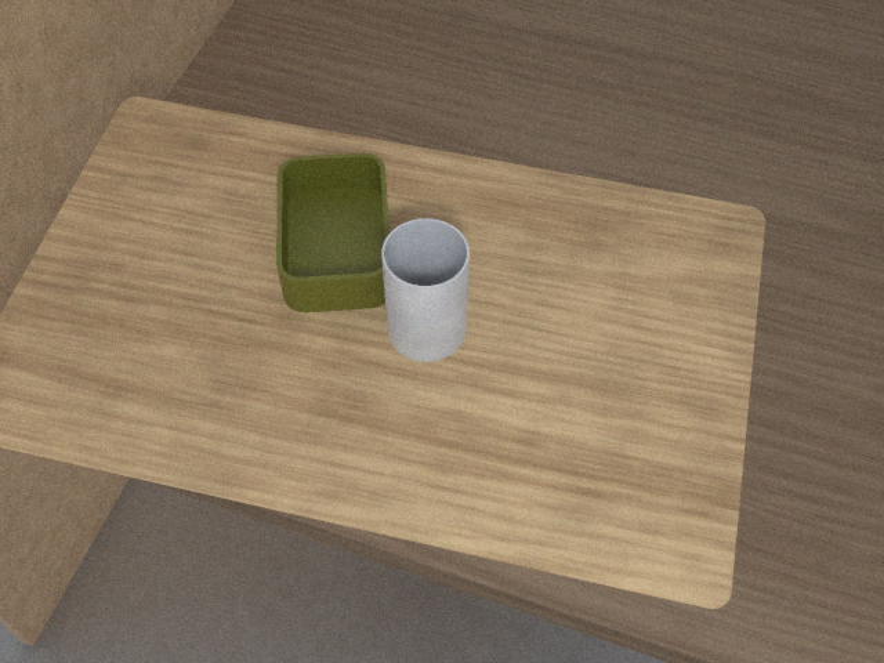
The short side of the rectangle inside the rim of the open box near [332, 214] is 0.076 m.
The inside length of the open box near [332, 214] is 0.114 m.
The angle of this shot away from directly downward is 34°.
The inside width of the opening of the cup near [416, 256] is 0.056 m.
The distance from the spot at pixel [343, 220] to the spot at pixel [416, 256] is 0.107 m.
